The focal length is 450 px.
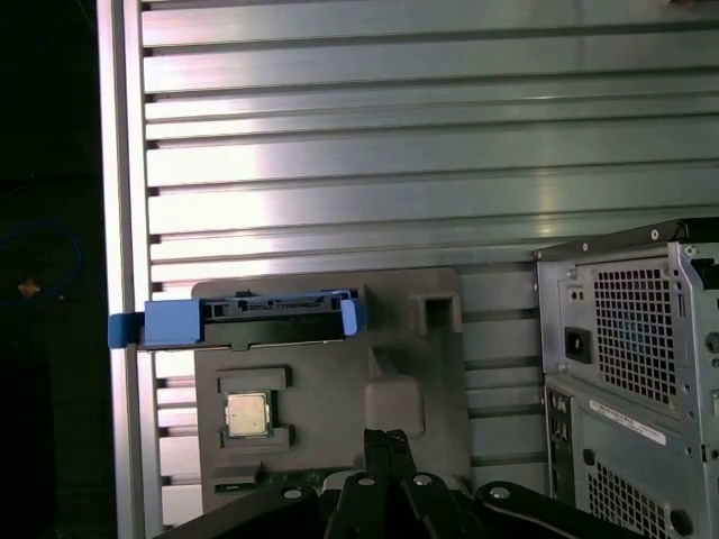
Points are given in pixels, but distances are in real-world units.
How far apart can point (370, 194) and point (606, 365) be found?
0.703 ft

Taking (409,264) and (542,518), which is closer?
(542,518)

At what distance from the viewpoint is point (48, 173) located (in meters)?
1.180

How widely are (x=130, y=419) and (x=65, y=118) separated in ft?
3.799

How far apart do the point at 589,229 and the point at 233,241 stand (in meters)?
0.298

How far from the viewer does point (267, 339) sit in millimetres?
211

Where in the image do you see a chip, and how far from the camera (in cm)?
(248, 414), 34.3 cm

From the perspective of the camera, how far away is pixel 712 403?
0.195m

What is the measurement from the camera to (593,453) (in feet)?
0.937

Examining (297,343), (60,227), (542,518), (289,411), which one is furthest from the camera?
(60,227)

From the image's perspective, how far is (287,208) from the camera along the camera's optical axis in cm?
36.9

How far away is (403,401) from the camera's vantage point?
0.725ft

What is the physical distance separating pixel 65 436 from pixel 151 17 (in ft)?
3.867

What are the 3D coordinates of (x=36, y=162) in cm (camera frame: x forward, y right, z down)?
(118.1, -86.9, -30.2)

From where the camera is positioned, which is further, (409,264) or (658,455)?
(409,264)

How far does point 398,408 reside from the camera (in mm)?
220

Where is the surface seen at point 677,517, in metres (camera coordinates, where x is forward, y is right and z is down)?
(0.212, 0.153, 0.117)

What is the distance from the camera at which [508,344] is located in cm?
36.7
